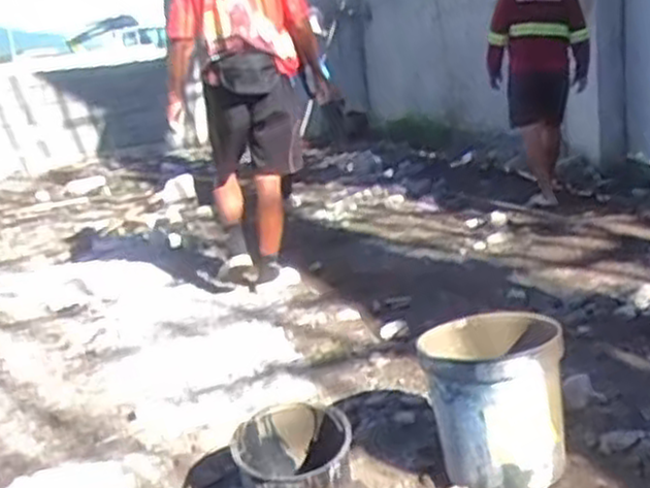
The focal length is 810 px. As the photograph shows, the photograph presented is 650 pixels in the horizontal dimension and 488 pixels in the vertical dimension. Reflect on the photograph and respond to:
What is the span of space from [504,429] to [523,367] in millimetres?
150

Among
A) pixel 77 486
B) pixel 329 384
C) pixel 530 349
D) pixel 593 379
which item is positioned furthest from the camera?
pixel 329 384

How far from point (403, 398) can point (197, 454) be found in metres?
0.625

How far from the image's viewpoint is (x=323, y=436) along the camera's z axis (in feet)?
6.084

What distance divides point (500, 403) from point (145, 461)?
0.970 metres

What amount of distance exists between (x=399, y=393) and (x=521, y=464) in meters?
0.694

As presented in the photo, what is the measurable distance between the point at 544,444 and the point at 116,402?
58.25 inches

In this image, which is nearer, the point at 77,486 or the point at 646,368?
the point at 77,486

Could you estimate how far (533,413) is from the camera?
5.758ft

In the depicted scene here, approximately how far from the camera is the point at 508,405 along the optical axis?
1.748 m

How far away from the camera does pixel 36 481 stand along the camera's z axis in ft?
6.684

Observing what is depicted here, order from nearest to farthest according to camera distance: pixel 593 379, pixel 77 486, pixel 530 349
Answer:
pixel 530 349 → pixel 77 486 → pixel 593 379

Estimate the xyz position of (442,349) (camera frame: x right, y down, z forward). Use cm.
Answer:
(27.5, 24.8, 190.4)

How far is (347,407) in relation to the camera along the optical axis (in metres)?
2.384

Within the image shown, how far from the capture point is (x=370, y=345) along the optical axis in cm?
288.6

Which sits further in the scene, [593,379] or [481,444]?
[593,379]

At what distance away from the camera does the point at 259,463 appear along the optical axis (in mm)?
1890

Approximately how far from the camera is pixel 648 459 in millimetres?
1900

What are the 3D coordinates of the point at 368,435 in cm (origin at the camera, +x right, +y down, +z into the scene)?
(11.9, 52.3, 220.5)

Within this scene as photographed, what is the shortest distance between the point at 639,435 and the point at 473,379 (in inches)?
22.10

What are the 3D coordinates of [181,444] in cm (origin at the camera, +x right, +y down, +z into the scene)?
(-39.7, 55.3, 225.3)

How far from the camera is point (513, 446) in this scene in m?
1.768

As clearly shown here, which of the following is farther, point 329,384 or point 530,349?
point 329,384
